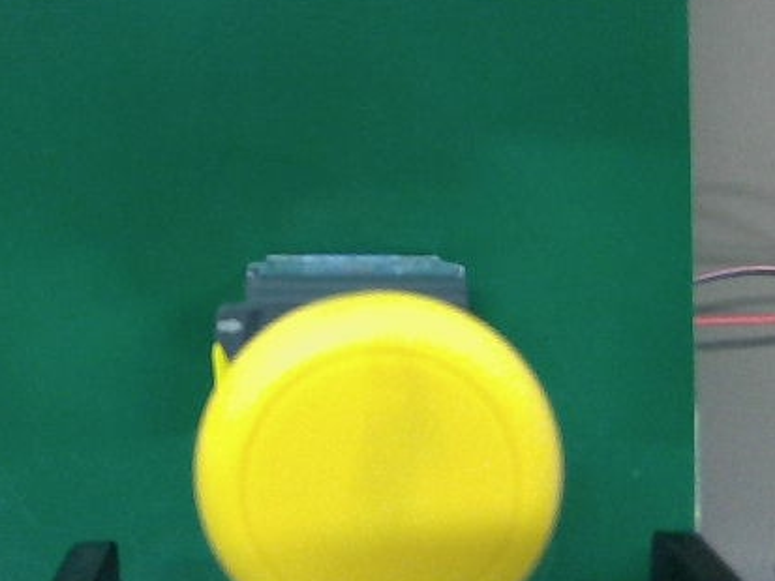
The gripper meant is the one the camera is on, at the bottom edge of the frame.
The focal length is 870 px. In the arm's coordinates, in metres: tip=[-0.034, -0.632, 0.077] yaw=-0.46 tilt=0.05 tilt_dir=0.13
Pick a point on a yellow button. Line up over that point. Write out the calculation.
Yellow button: at (378, 469)
Going straight down, the gripper lands at: (379, 555)
Gap right in the picture ≈ -0.002 m
Gap up in the picture ≈ 0.024 m
Picture right, in the arm's axes = (cos(yaw), sin(yaw)) = (cos(-0.46), sin(-0.46)) = (0.896, -0.444)
Picture up, in the arm's axes = (-sin(yaw), cos(yaw)) = (0.444, 0.896)
Move = gap right × picture right + gap up × picture up = -0.002 × (0.896, -0.444) + 0.024 × (0.444, 0.896) = (0.009, 0.022) m
New position = tip + move = (-0.034, -0.632) + (0.009, 0.022) = (-0.025, -0.610) m
Length of the move = √(0.009² + 0.022²) = 0.024 m
Lined up before moving (within 0.02 m)? 0.024 ≥ 0.02, so no
